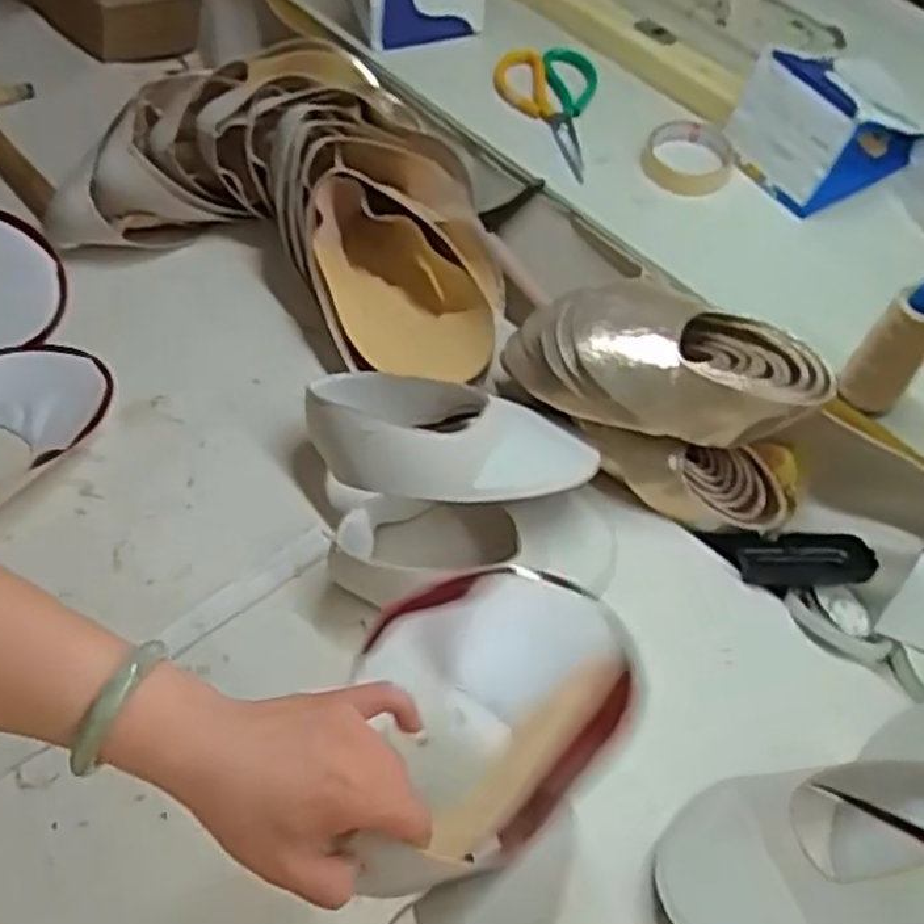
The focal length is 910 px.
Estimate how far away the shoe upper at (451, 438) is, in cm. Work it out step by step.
Edges: (306, 425), (599, 462)
True span ≈ 24.6 cm
Apparent span = √((599 - 306)² + (462 - 425)²) = 295 px
Depth = focal length · true span / apparent span = 910 · 24.6 / 295 = 75.9 cm
